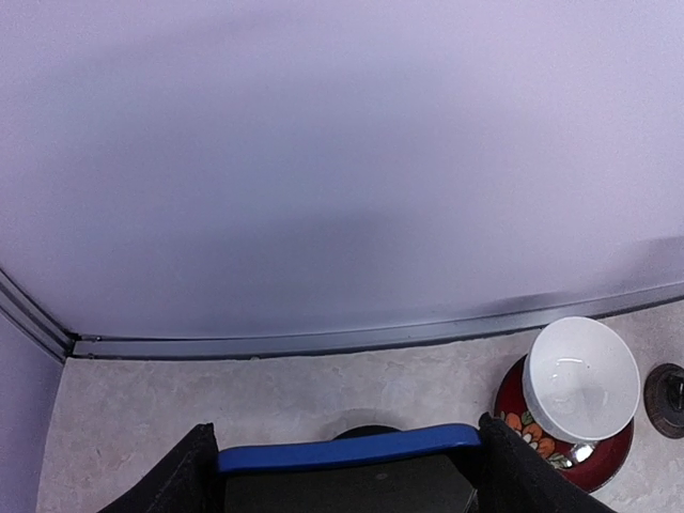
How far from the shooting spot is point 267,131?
0.226 meters

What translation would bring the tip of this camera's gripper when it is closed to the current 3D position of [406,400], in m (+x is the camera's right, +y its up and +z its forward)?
(0.060, -0.088, 0.252)

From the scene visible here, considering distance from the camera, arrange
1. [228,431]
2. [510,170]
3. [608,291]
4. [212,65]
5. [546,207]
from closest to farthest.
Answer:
[212,65] < [510,170] < [546,207] < [228,431] < [608,291]

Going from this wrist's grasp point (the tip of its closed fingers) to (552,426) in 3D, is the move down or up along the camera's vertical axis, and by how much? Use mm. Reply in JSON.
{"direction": "down", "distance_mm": 88}

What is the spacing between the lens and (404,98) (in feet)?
0.695

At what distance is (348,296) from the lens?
0.362 metres

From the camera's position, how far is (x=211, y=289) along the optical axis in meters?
0.345

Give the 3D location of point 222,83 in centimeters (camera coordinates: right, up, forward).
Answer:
(-7.1, 10.1, 19.8)

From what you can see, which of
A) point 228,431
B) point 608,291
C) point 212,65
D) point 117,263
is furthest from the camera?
point 608,291

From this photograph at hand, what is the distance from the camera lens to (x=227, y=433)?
0.333m

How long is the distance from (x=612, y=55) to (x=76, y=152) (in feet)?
1.240

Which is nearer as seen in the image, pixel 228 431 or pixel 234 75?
pixel 234 75

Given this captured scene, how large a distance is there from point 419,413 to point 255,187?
252 mm

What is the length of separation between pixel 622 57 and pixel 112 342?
59.1 centimetres

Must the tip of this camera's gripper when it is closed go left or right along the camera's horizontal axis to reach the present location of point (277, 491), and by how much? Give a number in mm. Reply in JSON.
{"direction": "left", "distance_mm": 17}

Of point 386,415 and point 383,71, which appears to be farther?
point 386,415

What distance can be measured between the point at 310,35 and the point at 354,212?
0.134m

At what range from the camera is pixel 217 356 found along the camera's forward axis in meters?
0.393

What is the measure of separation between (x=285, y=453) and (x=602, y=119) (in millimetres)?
284

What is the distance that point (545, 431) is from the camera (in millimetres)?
294

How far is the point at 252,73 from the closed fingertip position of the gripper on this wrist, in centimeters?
19.3

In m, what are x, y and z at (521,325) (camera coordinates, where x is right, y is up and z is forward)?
(0.201, -0.077, 0.390)

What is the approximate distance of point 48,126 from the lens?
0.200 metres

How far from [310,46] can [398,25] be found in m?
0.050

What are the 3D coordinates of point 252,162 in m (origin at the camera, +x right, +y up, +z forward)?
(-0.061, 0.063, 0.243)

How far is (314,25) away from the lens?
176 mm

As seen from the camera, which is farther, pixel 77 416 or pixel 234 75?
pixel 77 416
